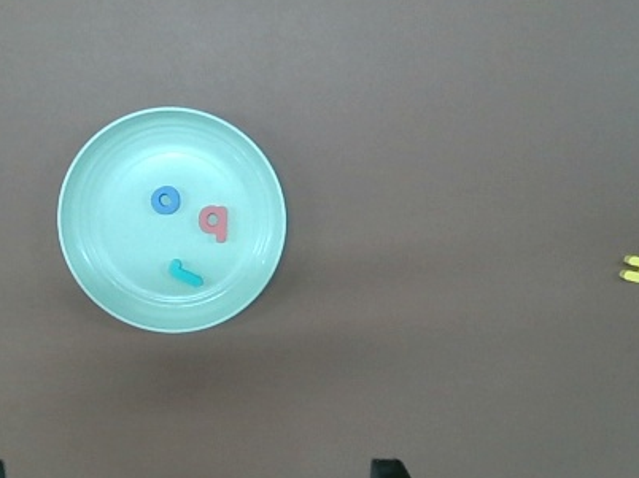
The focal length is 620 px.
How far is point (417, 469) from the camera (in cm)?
60.0
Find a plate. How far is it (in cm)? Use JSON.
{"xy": [172, 216], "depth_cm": 55.1}
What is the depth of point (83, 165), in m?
0.529
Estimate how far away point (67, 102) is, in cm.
53.9
